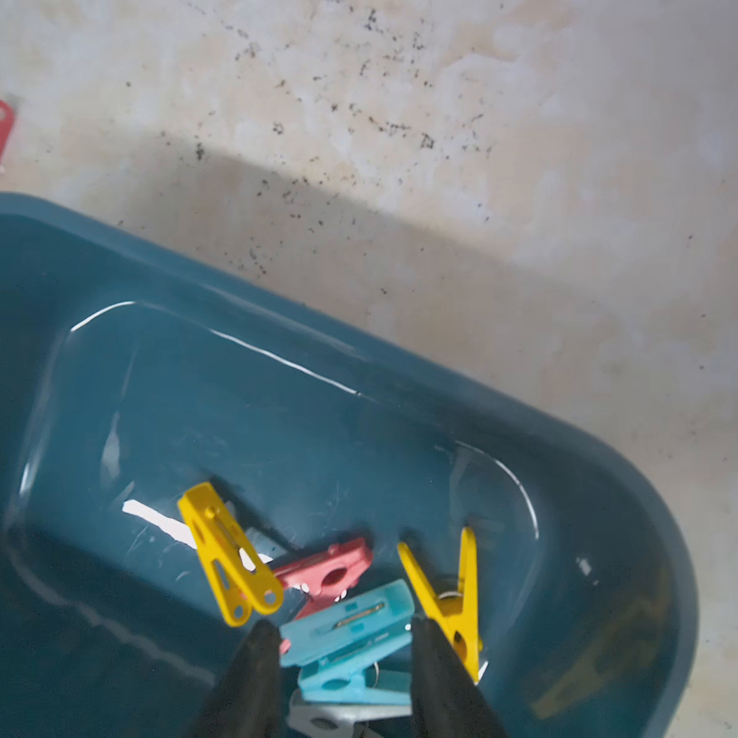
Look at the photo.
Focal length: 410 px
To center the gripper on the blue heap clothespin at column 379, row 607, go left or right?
right
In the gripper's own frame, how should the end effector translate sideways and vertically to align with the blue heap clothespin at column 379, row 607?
1.2 cm to the right, then 5.9 cm down.
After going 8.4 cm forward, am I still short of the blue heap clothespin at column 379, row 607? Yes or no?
No.
